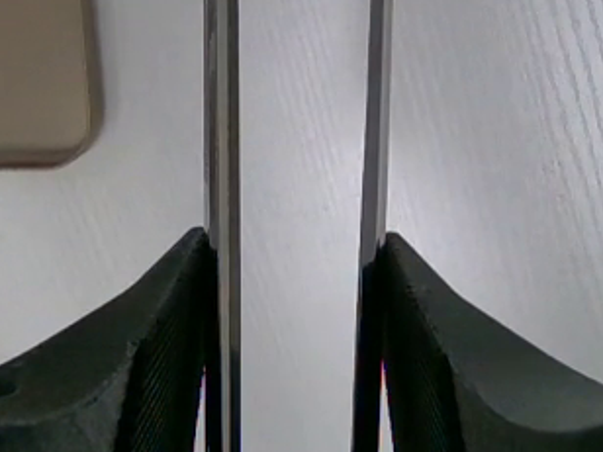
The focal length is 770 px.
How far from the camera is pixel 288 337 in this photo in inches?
12.80

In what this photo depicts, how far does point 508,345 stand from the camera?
0.093m

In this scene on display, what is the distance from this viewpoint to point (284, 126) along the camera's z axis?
0.968 feet

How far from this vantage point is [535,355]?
0.091 metres

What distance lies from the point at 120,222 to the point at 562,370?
25.6 cm

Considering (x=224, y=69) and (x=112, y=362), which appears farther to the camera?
(x=224, y=69)

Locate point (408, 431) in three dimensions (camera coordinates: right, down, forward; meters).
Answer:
(0.013, 0.024, 0.093)

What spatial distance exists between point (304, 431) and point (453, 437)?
28.2 centimetres

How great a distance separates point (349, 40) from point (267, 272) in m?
0.100

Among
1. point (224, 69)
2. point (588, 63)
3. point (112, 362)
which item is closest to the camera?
point (112, 362)

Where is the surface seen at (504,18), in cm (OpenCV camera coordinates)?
(7.3, -7.4, 26.9)

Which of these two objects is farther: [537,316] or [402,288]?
[537,316]

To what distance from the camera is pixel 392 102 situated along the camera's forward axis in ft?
0.936

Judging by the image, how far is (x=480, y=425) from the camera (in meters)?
0.063

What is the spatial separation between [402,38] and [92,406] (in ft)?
0.760

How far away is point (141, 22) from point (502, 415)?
255 mm

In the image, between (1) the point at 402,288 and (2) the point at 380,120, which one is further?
(2) the point at 380,120

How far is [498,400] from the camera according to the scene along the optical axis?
0.074 m

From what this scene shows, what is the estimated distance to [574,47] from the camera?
269 mm

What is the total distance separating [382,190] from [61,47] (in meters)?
0.138

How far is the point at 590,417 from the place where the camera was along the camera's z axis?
66 millimetres

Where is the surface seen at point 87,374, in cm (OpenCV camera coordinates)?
(-2.2, 1.5, 8.2)

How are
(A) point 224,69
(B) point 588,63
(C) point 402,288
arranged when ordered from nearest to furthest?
(C) point 402,288 < (B) point 588,63 < (A) point 224,69
